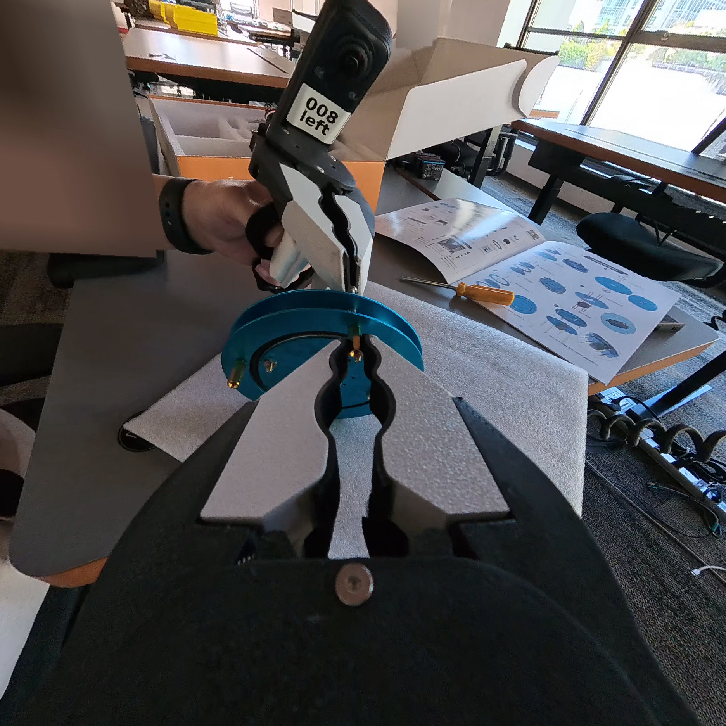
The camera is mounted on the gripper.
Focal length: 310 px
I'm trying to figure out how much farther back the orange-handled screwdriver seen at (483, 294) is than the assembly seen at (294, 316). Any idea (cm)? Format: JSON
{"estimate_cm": 25.0}
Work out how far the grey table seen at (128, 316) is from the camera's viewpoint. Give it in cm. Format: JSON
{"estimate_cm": 29.0}
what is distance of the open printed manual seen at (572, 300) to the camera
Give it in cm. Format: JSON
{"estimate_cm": 42.9}
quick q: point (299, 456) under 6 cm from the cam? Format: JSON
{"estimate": false}
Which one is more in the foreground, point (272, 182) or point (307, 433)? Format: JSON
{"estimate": "point (307, 433)"}
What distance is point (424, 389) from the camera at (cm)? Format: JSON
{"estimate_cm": 10.0}
